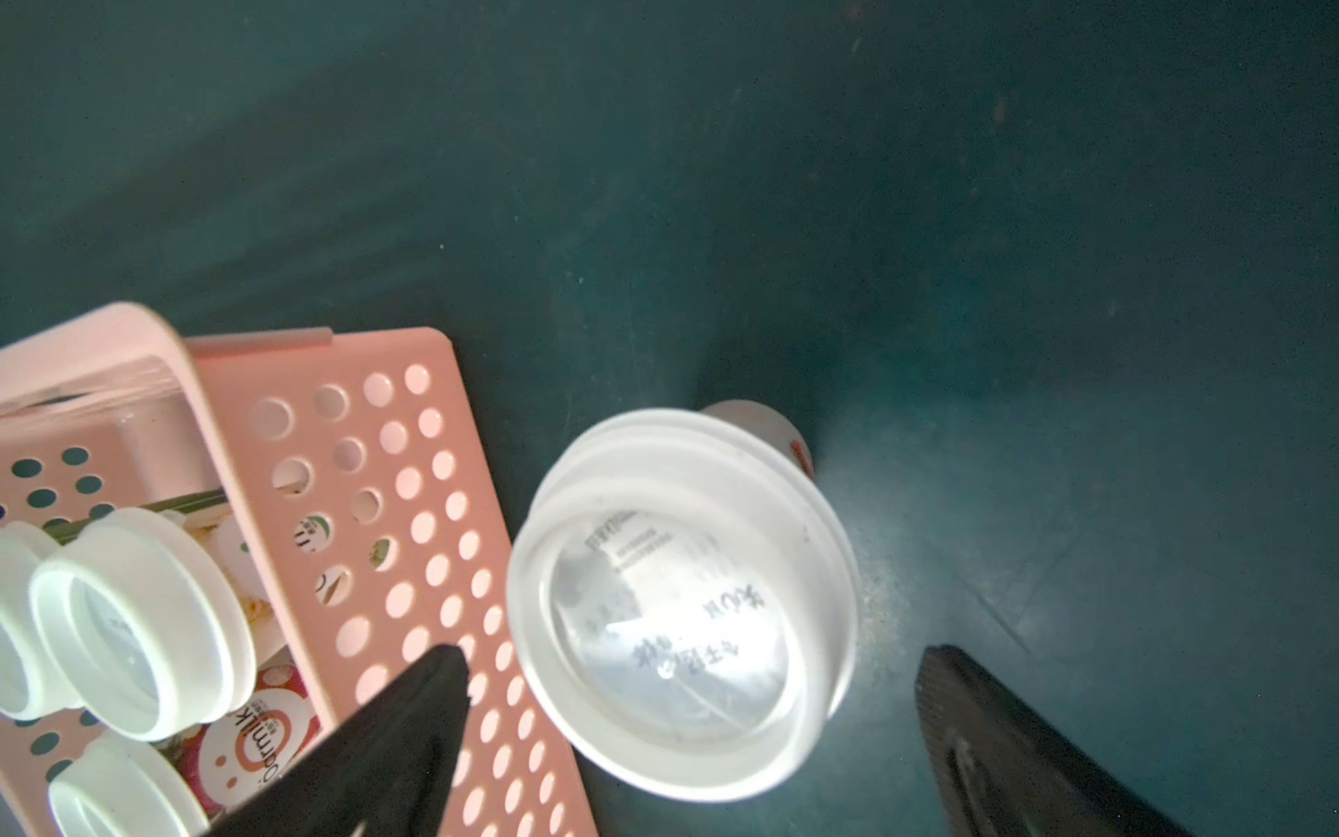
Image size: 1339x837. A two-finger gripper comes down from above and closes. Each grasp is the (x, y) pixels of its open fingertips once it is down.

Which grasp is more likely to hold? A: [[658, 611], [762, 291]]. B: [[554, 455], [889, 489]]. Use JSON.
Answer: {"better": "B", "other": "finger_hits_object"}

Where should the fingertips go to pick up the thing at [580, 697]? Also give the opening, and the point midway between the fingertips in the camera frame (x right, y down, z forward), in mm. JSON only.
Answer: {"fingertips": [[550, 453], [884, 656]], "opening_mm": 90, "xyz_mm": [6, 31, 112]}

